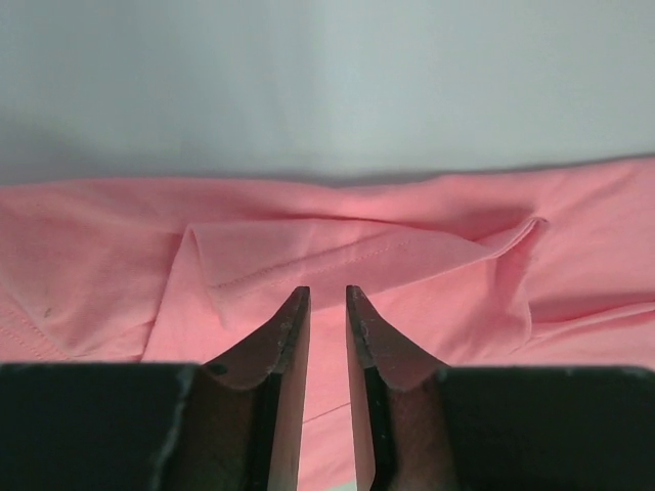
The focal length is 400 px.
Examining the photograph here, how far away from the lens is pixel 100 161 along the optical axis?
138 millimetres

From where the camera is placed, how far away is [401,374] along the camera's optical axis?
71mm

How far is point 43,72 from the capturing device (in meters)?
0.122

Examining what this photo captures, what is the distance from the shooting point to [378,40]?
5.80 inches

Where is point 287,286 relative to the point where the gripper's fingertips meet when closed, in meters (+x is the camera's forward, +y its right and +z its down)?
(0.022, -0.016, 0.000)

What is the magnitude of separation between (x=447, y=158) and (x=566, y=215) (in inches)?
3.29

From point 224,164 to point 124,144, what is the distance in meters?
0.034

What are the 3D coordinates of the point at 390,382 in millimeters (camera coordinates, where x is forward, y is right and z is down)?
(63, 10, 22)

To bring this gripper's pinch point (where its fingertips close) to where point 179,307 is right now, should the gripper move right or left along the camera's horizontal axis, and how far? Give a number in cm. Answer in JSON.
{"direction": "left", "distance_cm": 5.9}

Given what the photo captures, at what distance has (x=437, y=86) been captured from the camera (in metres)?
0.161

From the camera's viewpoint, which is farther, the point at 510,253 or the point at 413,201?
the point at 510,253

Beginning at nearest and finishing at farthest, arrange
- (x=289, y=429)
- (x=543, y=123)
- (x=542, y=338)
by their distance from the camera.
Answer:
(x=289, y=429)
(x=543, y=123)
(x=542, y=338)

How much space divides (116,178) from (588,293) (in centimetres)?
26.7

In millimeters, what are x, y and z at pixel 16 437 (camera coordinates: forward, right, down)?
(30, -24, 15)

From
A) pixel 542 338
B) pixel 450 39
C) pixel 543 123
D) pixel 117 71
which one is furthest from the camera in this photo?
pixel 542 338

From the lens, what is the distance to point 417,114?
16.3cm

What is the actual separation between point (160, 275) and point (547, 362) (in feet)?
0.825

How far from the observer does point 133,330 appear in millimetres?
165

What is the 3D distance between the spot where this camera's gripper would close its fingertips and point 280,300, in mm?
31

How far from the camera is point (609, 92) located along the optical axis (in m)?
0.186

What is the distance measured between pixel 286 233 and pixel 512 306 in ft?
0.441

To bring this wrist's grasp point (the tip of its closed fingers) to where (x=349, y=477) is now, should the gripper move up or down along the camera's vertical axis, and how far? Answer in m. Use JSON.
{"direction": "down", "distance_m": 0.134}

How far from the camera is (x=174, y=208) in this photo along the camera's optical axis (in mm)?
149

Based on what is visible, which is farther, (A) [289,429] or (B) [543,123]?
(B) [543,123]

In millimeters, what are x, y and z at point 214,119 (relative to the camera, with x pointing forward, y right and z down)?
(141, -41, -45)

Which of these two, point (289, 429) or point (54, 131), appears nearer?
point (289, 429)

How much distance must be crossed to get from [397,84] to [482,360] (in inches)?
6.32
